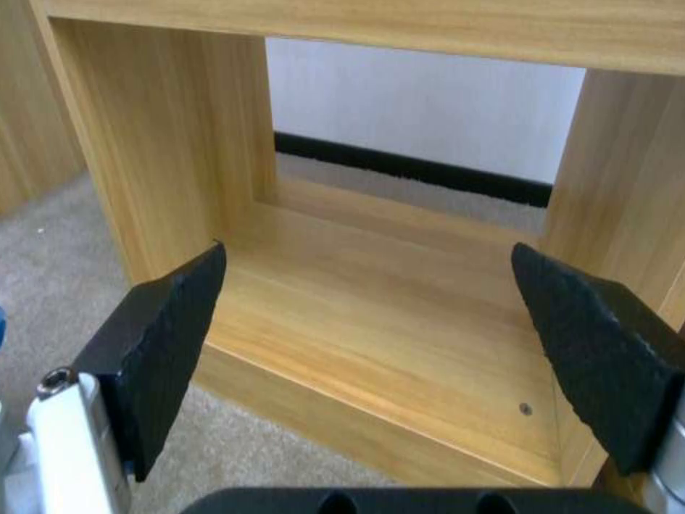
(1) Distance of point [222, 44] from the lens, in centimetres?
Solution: Close to 59.9 cm.
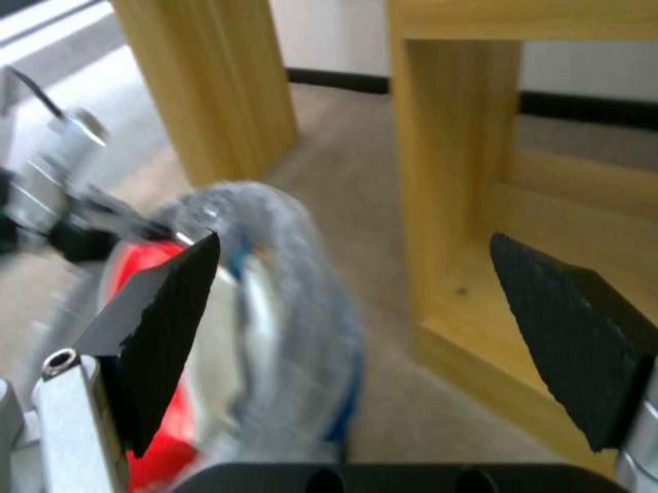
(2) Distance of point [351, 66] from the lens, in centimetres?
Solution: Close to 123.8 cm.
